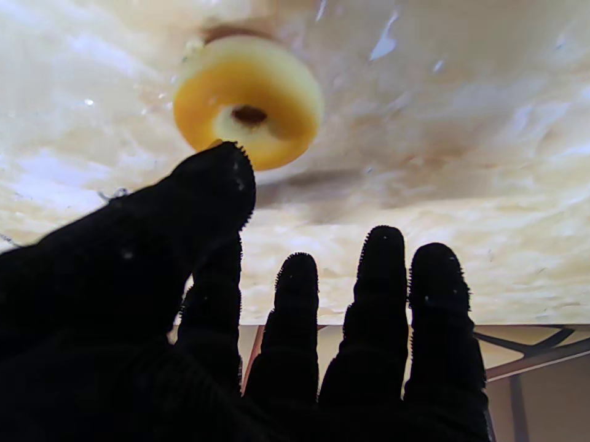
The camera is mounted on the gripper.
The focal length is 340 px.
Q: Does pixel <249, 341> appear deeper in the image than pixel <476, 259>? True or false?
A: true
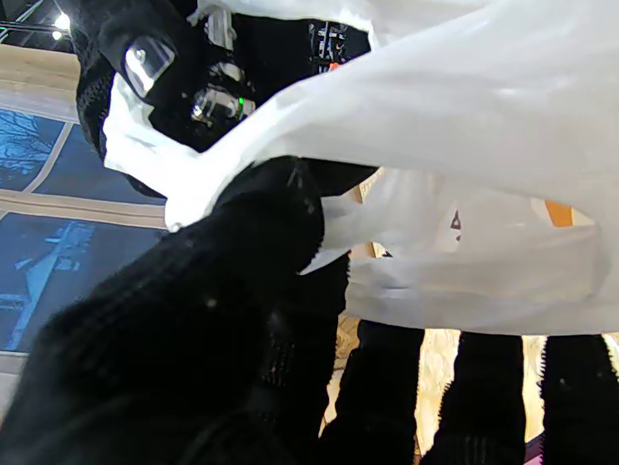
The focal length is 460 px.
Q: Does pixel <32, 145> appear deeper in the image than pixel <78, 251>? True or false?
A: true
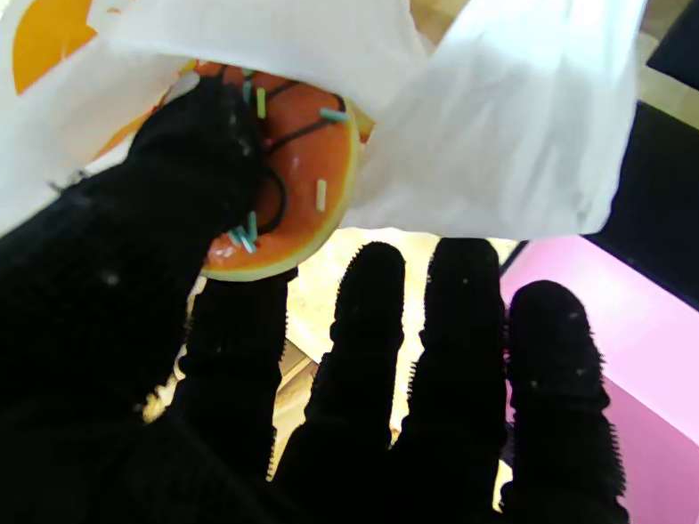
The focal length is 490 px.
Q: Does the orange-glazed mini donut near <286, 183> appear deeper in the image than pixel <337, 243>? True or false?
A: false
